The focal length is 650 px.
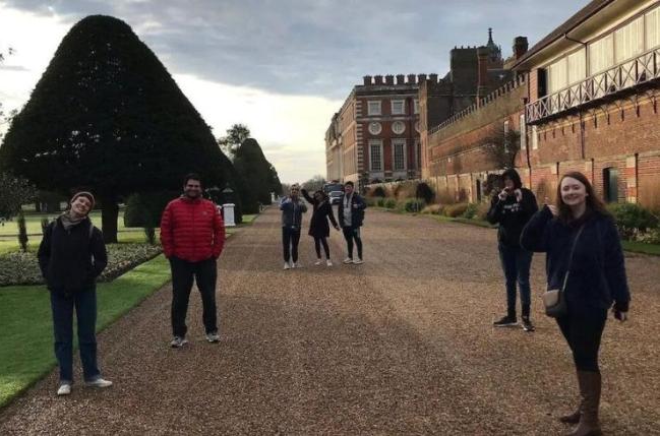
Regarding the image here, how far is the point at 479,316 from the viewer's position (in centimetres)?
831

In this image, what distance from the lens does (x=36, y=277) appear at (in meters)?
12.9

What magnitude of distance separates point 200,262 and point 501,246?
135 inches

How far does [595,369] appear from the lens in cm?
421

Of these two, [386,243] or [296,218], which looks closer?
[296,218]

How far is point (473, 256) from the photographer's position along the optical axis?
1572cm

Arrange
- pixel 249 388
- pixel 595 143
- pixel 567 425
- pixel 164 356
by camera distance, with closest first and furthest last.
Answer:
pixel 567 425 → pixel 249 388 → pixel 164 356 → pixel 595 143

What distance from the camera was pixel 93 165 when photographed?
2001cm

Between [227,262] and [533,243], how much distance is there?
39.0ft

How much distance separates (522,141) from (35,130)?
2328 cm

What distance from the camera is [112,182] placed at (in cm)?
2012

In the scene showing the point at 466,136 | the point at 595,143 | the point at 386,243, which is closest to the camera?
the point at 386,243

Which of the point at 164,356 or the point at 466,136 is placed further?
the point at 466,136

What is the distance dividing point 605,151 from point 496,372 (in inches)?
800

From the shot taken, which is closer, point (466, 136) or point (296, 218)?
point (296, 218)

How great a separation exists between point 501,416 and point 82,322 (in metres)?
3.61

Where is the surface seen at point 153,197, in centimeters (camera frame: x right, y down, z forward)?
(-858, -99, 3170)

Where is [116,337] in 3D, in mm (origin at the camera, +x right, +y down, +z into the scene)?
(-2524, 1419, 7727)

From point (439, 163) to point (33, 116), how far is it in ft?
137

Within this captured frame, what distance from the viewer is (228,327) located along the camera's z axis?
8.14m

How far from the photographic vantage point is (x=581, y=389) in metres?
4.29

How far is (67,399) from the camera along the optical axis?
17.7ft

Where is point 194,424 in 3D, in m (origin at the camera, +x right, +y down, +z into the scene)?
(-0.97, 1.48, 4.67)
